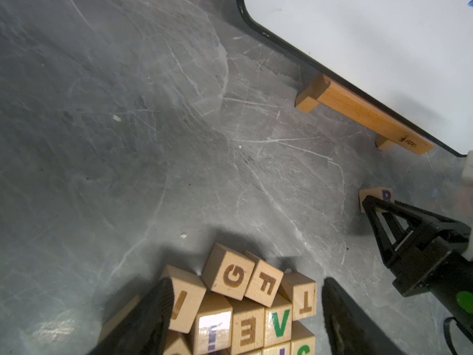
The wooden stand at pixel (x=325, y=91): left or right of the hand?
right
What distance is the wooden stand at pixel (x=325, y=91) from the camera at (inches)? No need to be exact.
8
